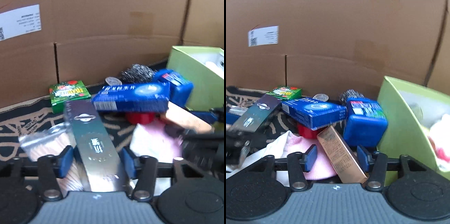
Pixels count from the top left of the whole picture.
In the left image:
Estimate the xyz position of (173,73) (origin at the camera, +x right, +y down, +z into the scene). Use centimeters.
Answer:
(10.3, -6.3, 23.7)

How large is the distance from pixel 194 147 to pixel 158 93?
0.273 feet

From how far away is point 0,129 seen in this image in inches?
6.68

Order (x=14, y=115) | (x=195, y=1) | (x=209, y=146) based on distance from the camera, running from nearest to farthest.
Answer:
1. (x=209, y=146)
2. (x=14, y=115)
3. (x=195, y=1)

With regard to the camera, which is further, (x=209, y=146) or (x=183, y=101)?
(x=183, y=101)

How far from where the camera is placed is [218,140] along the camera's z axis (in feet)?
0.466

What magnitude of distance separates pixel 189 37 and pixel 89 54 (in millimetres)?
300

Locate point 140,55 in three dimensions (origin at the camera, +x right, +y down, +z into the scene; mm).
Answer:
(61, -116, 300)

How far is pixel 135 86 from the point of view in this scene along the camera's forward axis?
8.38 inches

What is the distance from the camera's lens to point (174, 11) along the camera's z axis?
268 mm

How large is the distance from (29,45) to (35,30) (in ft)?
0.072

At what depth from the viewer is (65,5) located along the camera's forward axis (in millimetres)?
166

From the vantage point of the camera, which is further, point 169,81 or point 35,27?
point 169,81

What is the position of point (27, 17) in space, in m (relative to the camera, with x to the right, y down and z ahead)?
(-0.106, -0.123, 0.147)

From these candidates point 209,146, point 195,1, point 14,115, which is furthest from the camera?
point 195,1

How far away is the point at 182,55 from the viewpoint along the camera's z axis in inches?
9.59

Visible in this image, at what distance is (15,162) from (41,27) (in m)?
0.175

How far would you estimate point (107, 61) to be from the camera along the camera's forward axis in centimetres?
26.7

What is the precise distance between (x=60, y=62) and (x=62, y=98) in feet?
0.191

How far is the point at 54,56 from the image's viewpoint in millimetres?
207

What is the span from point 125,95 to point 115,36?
11.5 centimetres

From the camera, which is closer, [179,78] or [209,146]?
[209,146]

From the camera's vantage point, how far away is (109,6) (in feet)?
0.657
